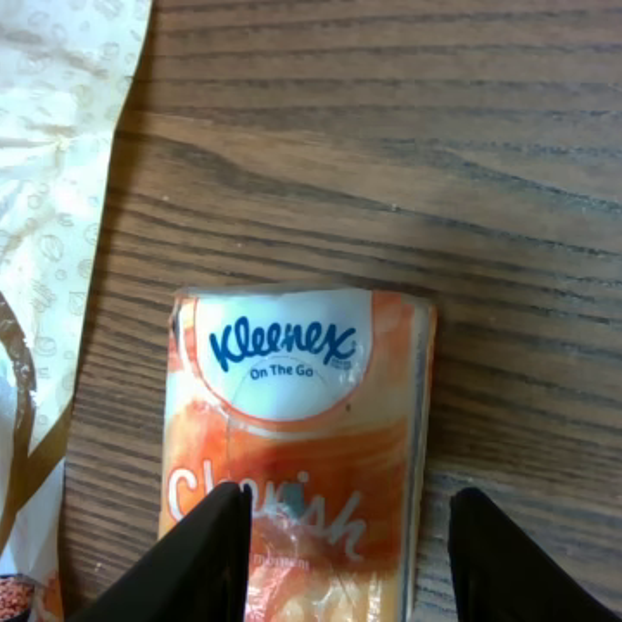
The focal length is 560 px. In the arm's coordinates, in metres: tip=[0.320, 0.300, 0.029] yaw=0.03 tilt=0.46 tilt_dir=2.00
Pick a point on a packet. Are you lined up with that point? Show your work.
Packet: pixel (296, 413)
Where the gripper would land: (363, 495)
Offset right in the image ≈ -0.013 m
Offset up in the image ≈ 0.015 m
Image right, in the arm's axes = (cos(yaw), sin(yaw)) = (cos(0.03), sin(0.03)) = (1.000, 0.030)
Image up, in the arm's axes = (-sin(yaw), cos(yaw)) = (-0.030, 1.000)
Move = offset right × image right + offset up × image up = -0.013 × (1.000, 0.030) + 0.015 × (-0.030, 1.000) = (-0.013, 0.015) m
Goal = tip + move = (0.320, 0.300) + (-0.013, 0.015) = (0.307, 0.315) m
Distance to move = √((-0.013)² + 0.015²) = 0.01985 m
Lined up (within 0.02 m)? 0.01985 < 0.02, so yes
